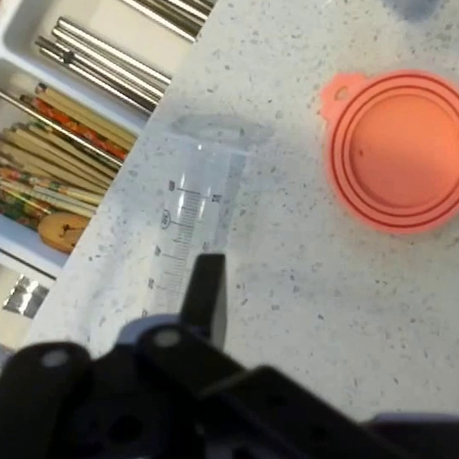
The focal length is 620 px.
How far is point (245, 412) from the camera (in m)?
0.087
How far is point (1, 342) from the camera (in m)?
0.500
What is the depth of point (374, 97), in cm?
34.0
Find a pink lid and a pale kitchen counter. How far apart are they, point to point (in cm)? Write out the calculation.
Pink lid: pixel (405, 151), depth ≈ 35.1 cm
Pale kitchen counter: pixel (322, 330), depth ≈ 36.6 cm
Offset across the image ≈ 11.4 cm
Depth offset = 36.6 - 35.1 = 1.5 cm
Straight-line distance = sqrt(offset across the image^2 + depth offset^2) = sqrt(11.4^2 + 1.5^2) = 11.5 cm
